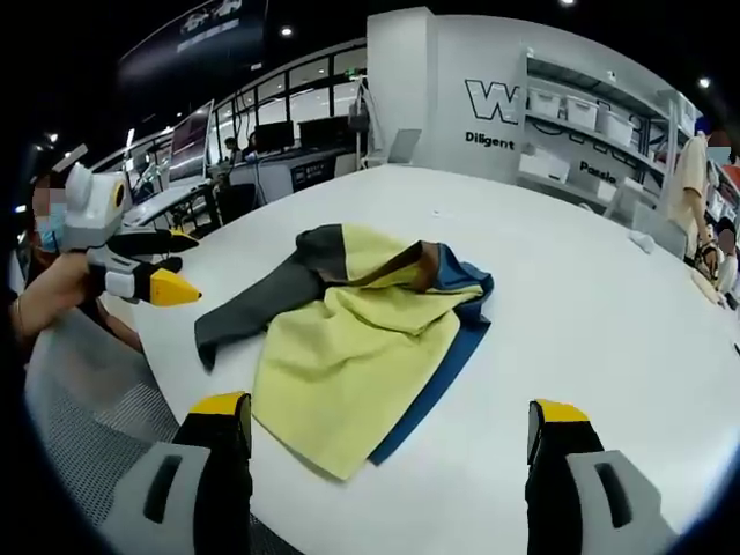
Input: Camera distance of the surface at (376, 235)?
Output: 13.4 in
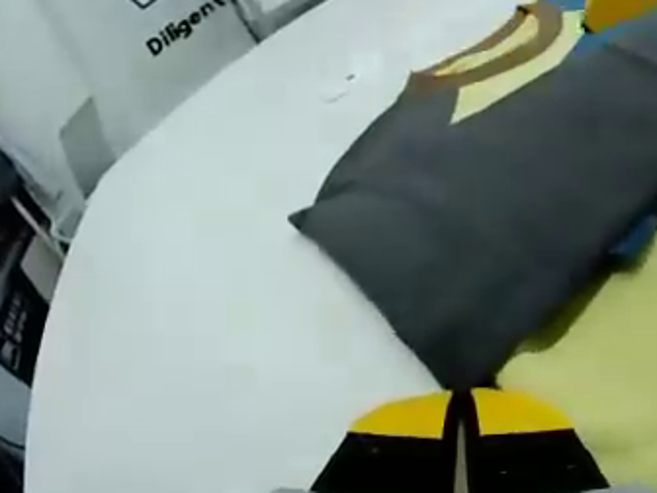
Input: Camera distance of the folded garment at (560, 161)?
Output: 5.9 in
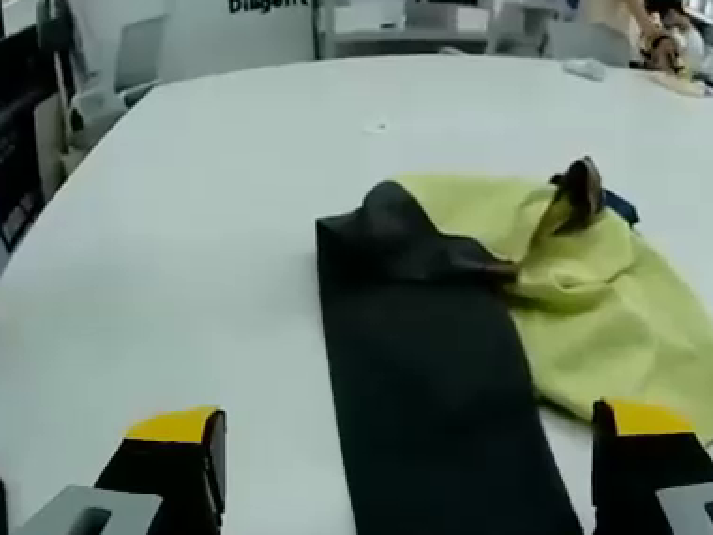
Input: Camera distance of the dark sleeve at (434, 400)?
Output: 8.0 in
